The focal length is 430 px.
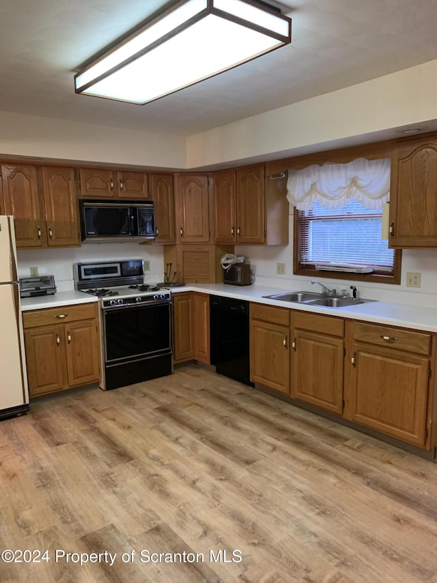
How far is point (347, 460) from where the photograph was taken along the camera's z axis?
9.27ft

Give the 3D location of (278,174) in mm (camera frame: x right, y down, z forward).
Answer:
(562, -1098, 4055)

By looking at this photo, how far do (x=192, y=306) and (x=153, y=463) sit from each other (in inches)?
82.3

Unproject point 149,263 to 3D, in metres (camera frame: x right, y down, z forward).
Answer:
(-0.81, -0.33, 5.02)

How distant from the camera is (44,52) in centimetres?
231

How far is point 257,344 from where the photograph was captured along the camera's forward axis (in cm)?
392

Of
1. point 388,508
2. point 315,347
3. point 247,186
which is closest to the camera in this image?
point 388,508

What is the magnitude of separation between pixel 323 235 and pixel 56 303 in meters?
2.51

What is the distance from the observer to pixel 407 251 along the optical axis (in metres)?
3.33

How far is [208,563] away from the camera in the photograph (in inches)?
77.9

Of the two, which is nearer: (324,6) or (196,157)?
(324,6)

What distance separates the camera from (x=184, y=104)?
10.9 feet

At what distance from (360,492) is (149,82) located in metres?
2.66

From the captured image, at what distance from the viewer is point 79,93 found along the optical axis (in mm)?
2604

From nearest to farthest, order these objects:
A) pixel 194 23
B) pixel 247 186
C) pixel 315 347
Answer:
1. pixel 194 23
2. pixel 315 347
3. pixel 247 186

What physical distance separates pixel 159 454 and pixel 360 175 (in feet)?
8.70

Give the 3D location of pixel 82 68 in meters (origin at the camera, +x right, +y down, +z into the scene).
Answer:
(-0.80, -1.32, 2.54)

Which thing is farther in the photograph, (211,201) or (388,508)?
(211,201)

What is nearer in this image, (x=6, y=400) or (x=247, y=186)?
(x=6, y=400)

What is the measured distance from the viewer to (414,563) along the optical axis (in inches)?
76.8

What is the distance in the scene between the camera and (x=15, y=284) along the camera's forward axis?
3.43m

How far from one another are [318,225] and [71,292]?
2.51 metres

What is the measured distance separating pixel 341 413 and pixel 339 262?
139cm
